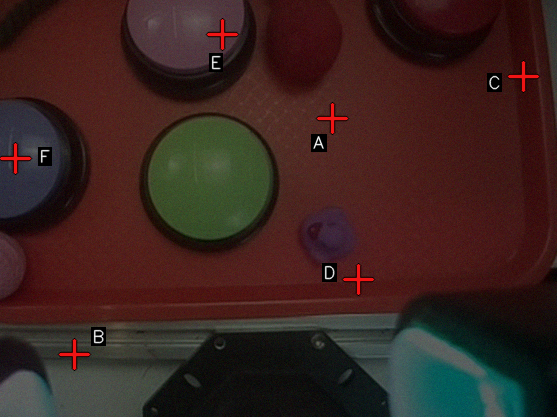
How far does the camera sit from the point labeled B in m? 0.272 metres
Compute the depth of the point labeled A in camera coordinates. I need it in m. 0.305 metres
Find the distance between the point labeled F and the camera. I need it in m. 0.238 metres
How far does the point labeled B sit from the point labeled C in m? 0.352 metres
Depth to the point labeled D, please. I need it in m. 0.300 metres
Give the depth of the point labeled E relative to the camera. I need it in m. 0.266 metres
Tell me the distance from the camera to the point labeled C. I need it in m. 0.319 metres
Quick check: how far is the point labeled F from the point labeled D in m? 0.221 metres
